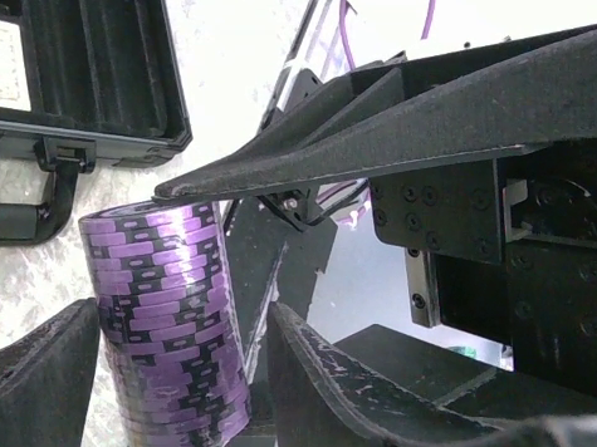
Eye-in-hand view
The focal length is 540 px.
<question>Is the point at <375, 143> nearer to the camera than the point at <152, 138>, or the other way round?</question>
<answer>point at <375, 143></answer>
<question>Tell me which of the point at <575, 136> and the point at <381, 411> sits nearer to the lens.</question>
<answer>point at <381, 411></answer>
<question>I'd like to know which is nearer the camera: the point at <152, 270> or the point at <475, 249>.</question>
<answer>point at <152, 270></answer>
<question>Quick one: depth of the point at <372, 427> (inches)? Just the number.</question>
<answer>2.7</answer>
